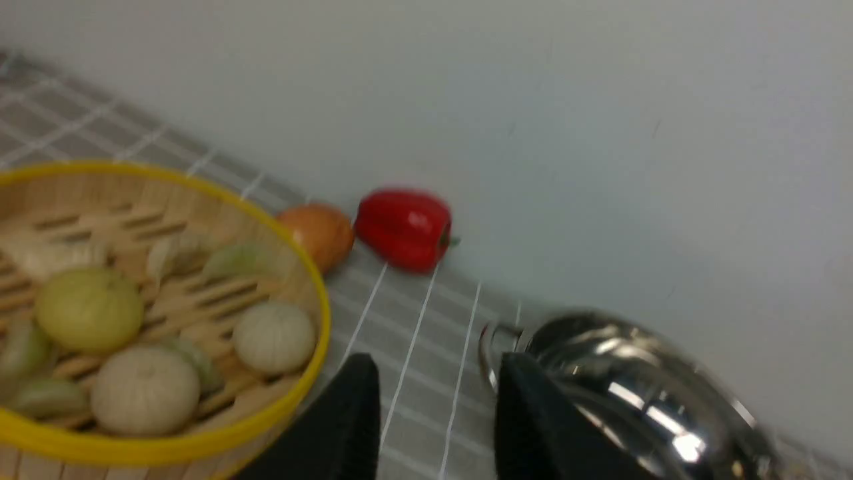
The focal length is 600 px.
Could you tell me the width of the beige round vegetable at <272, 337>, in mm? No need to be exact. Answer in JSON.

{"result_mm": 47}

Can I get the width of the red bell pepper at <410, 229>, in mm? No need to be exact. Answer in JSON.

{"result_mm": 85}

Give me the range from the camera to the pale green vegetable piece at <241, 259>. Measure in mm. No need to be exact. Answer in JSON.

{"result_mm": 408}

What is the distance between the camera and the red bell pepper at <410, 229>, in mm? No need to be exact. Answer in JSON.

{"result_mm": 523}

